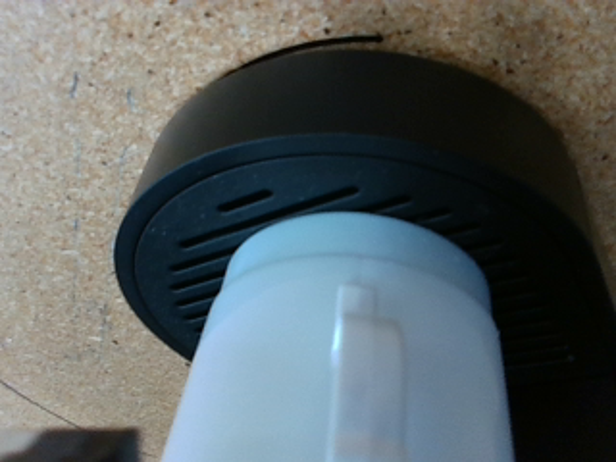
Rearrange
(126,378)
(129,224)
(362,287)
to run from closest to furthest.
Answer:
1. (362,287)
2. (129,224)
3. (126,378)

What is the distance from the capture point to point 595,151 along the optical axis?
0.457ft

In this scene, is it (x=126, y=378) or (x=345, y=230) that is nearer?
(x=345, y=230)

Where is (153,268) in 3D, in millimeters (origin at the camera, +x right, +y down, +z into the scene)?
(-40, 9, 144)

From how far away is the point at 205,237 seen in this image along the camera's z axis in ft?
0.44

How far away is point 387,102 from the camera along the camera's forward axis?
0.11m

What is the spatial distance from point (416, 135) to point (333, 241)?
27mm

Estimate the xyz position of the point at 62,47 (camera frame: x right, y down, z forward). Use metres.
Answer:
(-0.058, -0.042, 0.135)

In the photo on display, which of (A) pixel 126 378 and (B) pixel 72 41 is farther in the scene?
(A) pixel 126 378

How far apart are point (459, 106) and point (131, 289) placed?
0.09 m

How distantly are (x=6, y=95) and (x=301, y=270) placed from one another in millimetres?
91

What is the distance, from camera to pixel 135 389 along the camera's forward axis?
279mm

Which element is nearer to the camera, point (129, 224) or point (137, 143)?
point (129, 224)

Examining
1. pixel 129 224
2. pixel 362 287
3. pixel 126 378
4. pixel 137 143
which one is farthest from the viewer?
pixel 126 378

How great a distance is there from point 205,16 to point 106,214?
0.08 m

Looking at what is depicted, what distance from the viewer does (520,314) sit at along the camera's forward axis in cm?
14.2

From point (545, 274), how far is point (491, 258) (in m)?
0.01

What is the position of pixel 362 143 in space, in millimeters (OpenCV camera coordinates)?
(8, -16, 107)

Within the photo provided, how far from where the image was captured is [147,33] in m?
0.13

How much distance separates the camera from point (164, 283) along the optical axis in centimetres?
14.9

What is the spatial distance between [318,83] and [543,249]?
0.189 ft

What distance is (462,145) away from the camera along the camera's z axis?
4.26 inches

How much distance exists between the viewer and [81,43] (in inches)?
5.26
